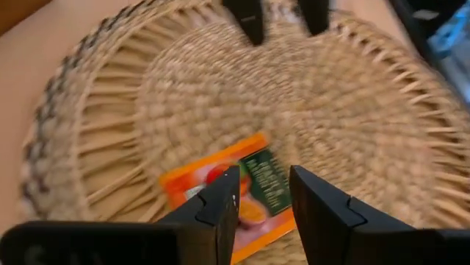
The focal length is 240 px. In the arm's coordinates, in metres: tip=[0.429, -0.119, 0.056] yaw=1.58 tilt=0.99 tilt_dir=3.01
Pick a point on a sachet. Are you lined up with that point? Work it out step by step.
Sachet: at (253, 211)
Going straight down, the gripper lands at: (238, 208)
Error right in the image ≈ 0.009 m
Error up in the image ≈ -0.001 m
Image right, in the arm's axes = (cos(yaw), sin(yaw)) = (cos(1.58), sin(1.58)) = (-0.009, 1.000)
Image up, in the arm's axes = (-sin(yaw), cos(yaw)) = (-1.000, -0.009)
Move = error right × image right + error up × image up = 0.009 × (-0.009, 1.000) + (-0.001) × (-1.000, -0.009) = (0.001, 0.009) m
New position = tip + move = (0.429, -0.119) + (0.001, 0.009) = (0.430, -0.110) m
Length of the move = √(0.001² + 0.009²) = 0.009 m
Lined up (within 0.02 m)? 0.009 < 0.02, so yes
